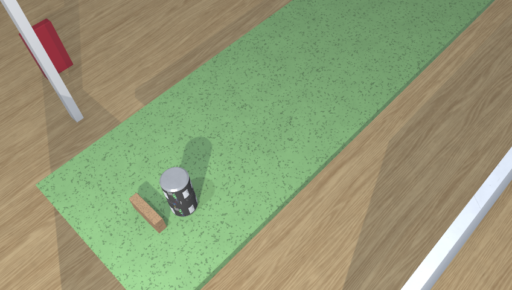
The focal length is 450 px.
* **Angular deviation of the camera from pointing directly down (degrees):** 37°
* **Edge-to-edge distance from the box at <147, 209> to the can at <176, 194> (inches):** 1.3 inches
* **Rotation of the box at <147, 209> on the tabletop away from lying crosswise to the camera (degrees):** 45°
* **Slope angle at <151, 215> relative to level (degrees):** 1°
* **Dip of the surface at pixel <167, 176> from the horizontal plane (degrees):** 0°
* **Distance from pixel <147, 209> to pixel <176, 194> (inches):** 3.9 inches
